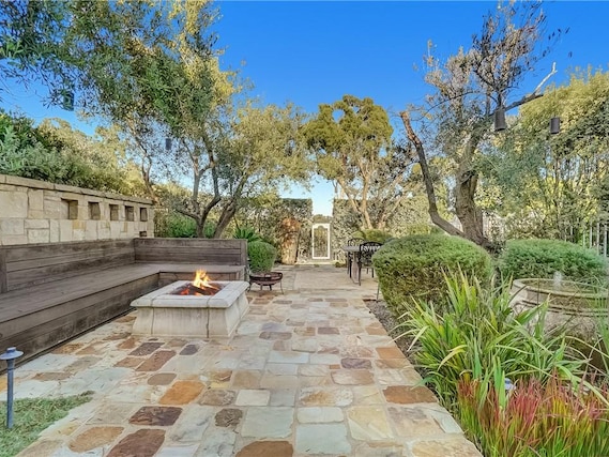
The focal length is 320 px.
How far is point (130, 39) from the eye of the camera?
358cm

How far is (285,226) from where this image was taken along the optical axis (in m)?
10.6

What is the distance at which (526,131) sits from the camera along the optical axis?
5.77m

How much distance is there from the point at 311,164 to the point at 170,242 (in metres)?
4.25

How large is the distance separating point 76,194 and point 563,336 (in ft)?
18.9

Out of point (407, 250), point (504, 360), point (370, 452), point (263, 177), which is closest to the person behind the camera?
point (370, 452)

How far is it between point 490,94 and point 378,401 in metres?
5.91

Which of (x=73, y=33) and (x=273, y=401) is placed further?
(x=73, y=33)

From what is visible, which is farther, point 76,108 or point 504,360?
point 76,108

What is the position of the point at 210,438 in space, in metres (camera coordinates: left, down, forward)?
(0.52, 1.17, 1.78)

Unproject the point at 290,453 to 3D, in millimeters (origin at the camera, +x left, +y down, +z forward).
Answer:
(69, 1168, 1648)

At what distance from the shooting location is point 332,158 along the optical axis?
36.0ft

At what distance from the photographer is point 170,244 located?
6133 millimetres

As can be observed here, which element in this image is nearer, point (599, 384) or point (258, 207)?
point (599, 384)

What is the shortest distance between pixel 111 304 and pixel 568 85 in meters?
8.15

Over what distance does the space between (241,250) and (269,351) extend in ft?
10.4

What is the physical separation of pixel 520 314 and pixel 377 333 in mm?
1677

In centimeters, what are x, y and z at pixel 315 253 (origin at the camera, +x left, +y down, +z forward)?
(-39, 86, 1102)

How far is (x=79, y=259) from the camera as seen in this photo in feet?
15.4

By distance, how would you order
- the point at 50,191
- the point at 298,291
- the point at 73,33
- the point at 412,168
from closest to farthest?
the point at 73,33
the point at 50,191
the point at 298,291
the point at 412,168

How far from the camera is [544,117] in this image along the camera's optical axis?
566cm

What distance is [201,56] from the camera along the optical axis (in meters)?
5.16

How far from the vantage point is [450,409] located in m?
2.07
